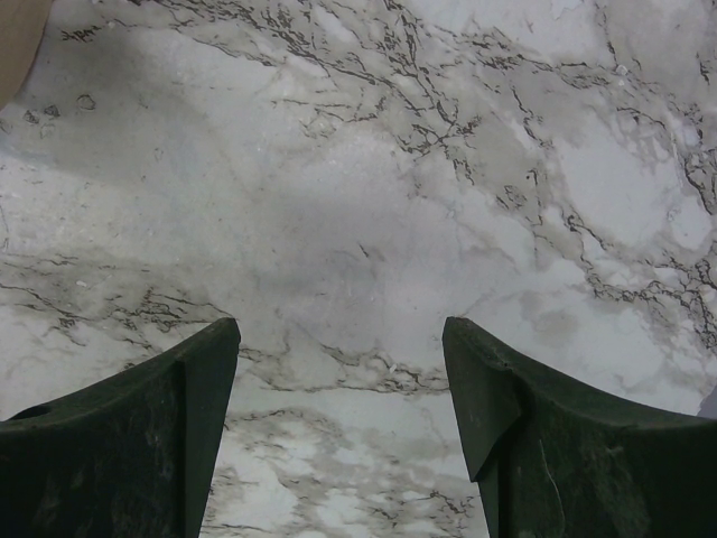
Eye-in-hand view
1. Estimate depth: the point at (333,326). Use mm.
Approximately 205 mm.
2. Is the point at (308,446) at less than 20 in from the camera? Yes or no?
yes
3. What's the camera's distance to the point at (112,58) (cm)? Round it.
Approximately 15 cm.
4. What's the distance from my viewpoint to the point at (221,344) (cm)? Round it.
Looks like 13 cm.
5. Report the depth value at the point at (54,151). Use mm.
About 159 mm.
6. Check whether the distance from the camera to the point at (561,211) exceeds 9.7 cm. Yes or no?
yes
